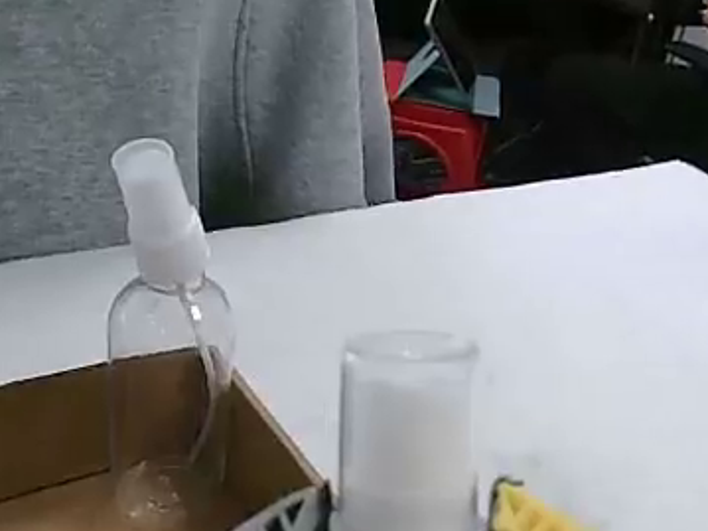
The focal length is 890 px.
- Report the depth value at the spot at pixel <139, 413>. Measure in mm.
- Looks like 323 mm.
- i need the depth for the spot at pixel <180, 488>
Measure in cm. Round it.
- About 35 cm.
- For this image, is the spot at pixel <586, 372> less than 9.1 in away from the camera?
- No
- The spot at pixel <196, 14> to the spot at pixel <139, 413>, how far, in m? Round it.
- It's about 0.27 m.
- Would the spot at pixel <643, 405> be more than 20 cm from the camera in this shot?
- Yes
